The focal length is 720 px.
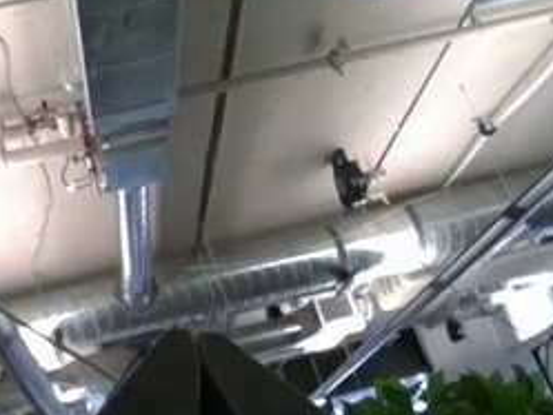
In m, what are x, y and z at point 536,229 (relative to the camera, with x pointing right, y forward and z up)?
(1.442, 4.489, -0.134)

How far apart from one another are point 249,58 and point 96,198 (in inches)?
40.86

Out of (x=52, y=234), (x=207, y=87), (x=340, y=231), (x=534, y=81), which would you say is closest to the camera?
(x=207, y=87)

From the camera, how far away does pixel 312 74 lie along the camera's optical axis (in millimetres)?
3314

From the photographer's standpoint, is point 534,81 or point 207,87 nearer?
point 207,87

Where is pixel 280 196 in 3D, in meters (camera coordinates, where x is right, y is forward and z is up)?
(0.007, 4.118, 0.059)

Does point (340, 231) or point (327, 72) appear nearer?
point (327, 72)

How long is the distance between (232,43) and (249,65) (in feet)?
0.655

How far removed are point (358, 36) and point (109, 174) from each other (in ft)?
3.978

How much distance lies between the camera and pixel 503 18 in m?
3.427

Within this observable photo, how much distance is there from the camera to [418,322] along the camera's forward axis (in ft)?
17.641

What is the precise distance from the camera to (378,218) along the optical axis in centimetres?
447.4

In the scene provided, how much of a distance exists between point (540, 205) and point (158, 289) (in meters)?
2.184

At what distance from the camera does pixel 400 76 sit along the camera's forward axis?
356.6 centimetres

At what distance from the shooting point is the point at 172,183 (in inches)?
143.68

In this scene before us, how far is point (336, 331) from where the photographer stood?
16.589 ft

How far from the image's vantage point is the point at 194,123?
330.5 centimetres

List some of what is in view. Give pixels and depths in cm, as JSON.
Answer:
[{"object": "ceiling", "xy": [285, 156], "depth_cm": 380.1}]
